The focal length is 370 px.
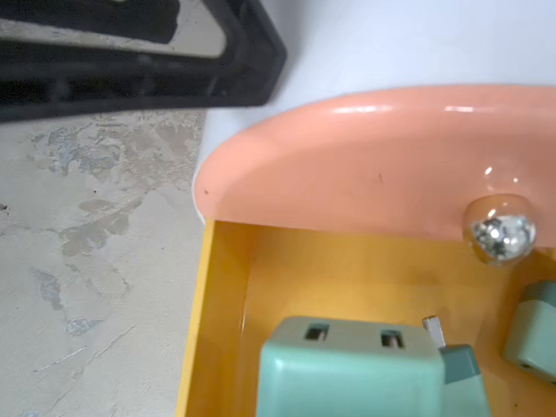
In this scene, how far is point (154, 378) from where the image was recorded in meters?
0.313

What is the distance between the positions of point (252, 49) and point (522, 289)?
0.208 meters

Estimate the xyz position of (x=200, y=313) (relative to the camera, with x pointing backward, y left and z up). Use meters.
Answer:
(-0.155, 0.030, -0.040)

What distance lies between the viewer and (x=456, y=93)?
8.3 centimetres

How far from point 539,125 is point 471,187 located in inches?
1.12

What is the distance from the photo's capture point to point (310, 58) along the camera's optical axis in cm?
10.2

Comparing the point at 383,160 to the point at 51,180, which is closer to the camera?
the point at 383,160

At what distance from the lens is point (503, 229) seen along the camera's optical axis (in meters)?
0.104

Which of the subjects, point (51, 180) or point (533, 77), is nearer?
point (533, 77)

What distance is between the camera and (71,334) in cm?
33.3

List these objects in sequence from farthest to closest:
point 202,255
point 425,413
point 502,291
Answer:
point 502,291, point 202,255, point 425,413

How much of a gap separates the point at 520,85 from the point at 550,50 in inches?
0.48

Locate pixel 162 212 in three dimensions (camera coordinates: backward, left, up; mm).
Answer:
(-361, 99, -6)

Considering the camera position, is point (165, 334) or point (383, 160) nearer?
point (383, 160)

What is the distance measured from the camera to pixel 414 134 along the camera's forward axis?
9.1 centimetres

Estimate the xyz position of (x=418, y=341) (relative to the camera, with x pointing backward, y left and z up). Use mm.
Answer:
(-79, -32, -29)

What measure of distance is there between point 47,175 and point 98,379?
179mm

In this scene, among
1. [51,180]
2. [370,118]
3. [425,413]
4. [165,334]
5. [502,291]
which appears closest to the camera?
[425,413]

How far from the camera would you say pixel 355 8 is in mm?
99

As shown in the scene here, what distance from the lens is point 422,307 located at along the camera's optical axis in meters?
0.210

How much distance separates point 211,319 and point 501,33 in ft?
0.472

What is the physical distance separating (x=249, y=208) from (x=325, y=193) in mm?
33

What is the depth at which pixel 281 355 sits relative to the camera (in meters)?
0.076
